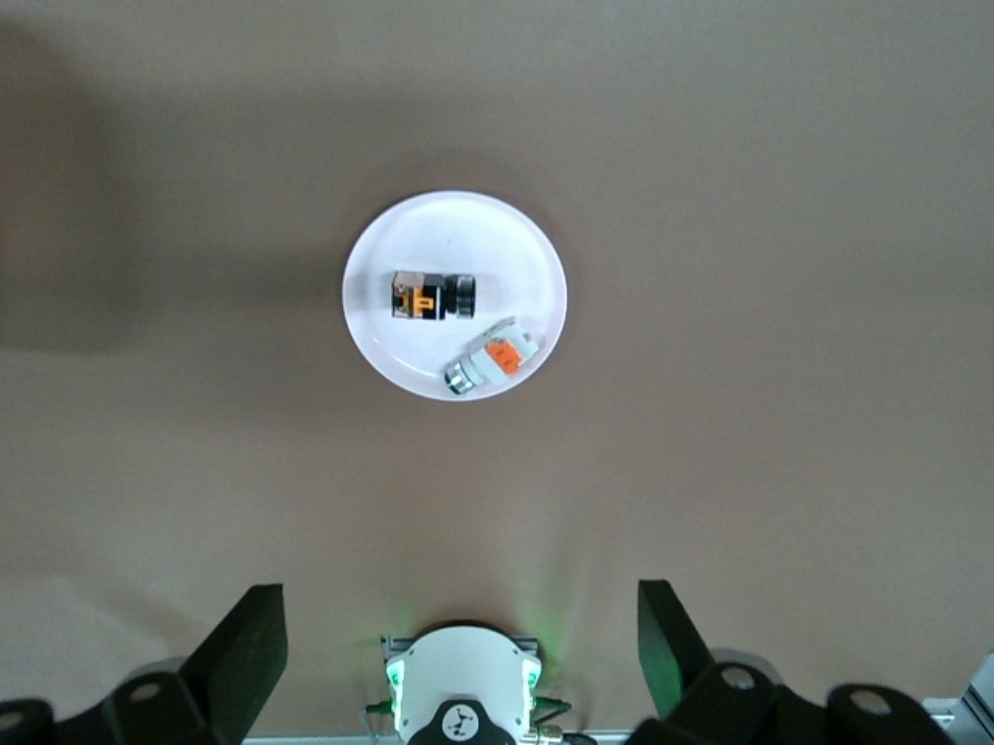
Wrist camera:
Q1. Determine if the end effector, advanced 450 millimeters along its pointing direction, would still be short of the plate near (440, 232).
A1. nope

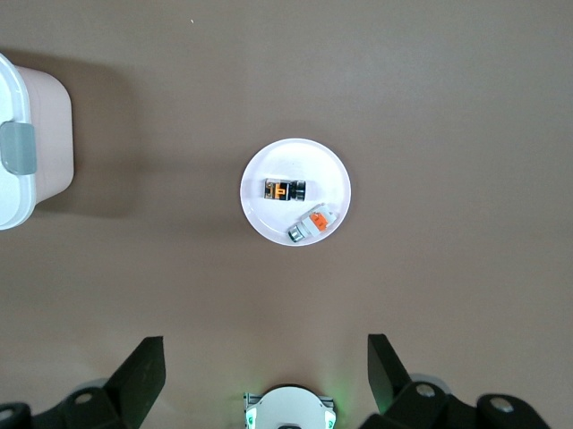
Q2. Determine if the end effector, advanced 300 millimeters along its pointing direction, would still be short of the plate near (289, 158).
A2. yep

